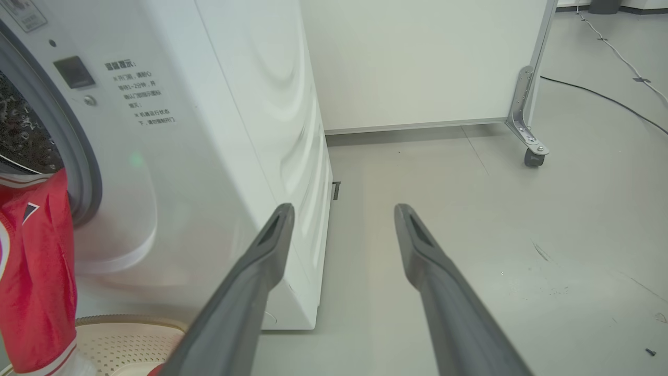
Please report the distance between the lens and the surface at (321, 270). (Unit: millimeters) about 554 millimeters
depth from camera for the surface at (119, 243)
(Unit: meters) about 0.342 meters
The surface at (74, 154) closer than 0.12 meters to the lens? nope
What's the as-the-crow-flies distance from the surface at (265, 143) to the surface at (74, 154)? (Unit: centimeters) about 18.3 centimeters
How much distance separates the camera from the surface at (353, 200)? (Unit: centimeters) about 77.3 centimeters
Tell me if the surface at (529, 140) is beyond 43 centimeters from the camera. yep
